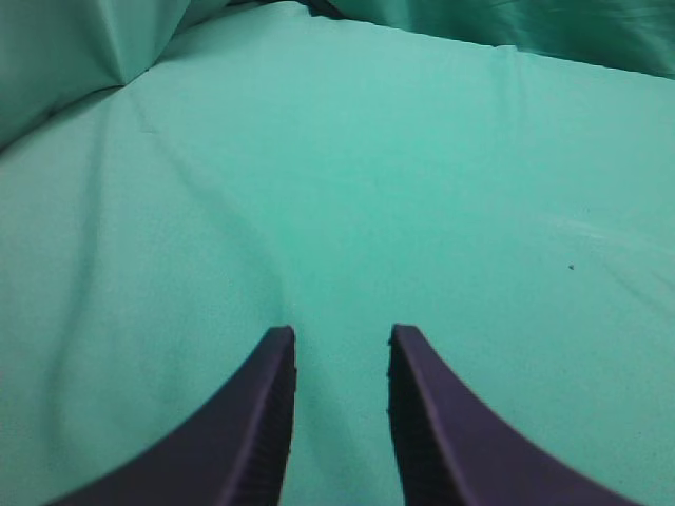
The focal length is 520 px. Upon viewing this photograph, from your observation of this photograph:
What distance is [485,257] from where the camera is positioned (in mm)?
342

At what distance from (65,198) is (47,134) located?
0.295 feet

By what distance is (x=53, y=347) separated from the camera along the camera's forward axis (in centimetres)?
26.9

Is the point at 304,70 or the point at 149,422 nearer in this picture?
the point at 149,422

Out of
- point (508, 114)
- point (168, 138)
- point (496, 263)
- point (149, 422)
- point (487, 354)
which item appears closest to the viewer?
point (149, 422)

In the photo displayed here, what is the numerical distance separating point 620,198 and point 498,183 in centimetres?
9.4

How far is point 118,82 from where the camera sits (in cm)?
47.1

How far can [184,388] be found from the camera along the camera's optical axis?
0.254 metres

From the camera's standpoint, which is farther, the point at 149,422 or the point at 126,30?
the point at 126,30

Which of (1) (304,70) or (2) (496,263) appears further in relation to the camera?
(1) (304,70)

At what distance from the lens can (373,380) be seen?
26.3 centimetres

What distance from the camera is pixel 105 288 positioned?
11.88 inches

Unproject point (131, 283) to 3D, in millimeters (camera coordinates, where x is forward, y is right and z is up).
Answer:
(305, -121, -28)

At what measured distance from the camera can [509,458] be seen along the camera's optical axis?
0.070 m

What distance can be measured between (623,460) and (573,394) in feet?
0.119

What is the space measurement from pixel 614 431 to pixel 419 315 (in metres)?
0.110

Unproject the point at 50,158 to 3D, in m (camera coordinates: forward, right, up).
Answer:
(0.392, -0.215, 0.058)

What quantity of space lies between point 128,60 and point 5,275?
0.246 meters

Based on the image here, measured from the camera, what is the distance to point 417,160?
16.74 inches

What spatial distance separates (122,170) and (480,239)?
263mm

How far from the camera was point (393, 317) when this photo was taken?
29.8 cm

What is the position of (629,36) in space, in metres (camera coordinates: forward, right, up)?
(0.599, 0.334, 0.228)

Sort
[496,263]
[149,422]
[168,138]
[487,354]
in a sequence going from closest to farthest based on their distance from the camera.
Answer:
[149,422] < [487,354] < [496,263] < [168,138]
